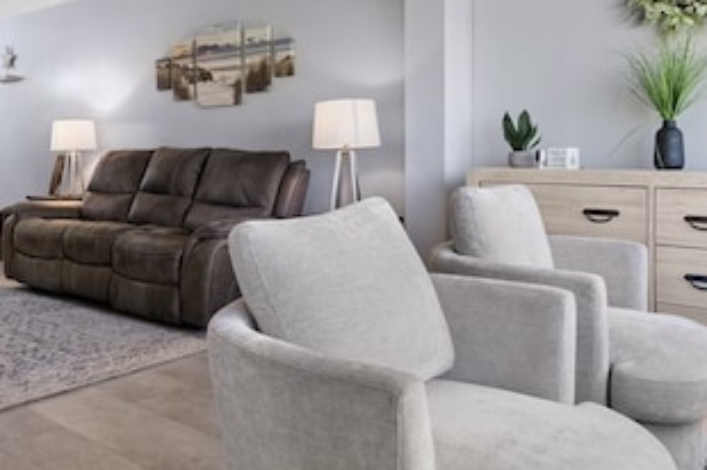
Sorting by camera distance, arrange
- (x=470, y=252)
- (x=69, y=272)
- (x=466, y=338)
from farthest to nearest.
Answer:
(x=69, y=272) > (x=470, y=252) > (x=466, y=338)

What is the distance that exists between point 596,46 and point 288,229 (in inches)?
104

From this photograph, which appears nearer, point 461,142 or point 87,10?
point 461,142

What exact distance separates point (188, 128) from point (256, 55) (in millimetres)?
907

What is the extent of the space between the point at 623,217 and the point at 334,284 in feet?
6.62

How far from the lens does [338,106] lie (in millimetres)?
3754

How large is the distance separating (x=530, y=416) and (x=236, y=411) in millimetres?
614

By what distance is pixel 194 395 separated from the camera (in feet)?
8.83

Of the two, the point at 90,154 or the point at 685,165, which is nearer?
the point at 685,165

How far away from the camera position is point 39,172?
21.5 ft

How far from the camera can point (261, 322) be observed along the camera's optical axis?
4.23 feet

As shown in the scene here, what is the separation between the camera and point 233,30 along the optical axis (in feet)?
15.9

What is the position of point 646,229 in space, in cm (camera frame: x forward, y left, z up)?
(296, -120, 3)

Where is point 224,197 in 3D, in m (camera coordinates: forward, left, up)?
(4.27, 0.86, 0.25)

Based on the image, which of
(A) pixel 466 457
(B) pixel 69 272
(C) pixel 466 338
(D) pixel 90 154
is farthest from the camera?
(D) pixel 90 154

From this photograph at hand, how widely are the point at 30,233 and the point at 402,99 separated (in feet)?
9.10

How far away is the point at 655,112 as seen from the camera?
11.0 ft

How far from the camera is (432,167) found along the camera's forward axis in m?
3.68

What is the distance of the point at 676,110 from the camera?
124 inches

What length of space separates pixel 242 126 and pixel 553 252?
2866 millimetres

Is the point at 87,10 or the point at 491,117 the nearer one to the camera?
the point at 491,117

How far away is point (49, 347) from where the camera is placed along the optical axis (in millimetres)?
3248

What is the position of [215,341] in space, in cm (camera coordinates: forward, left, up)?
(115, 25, -19)
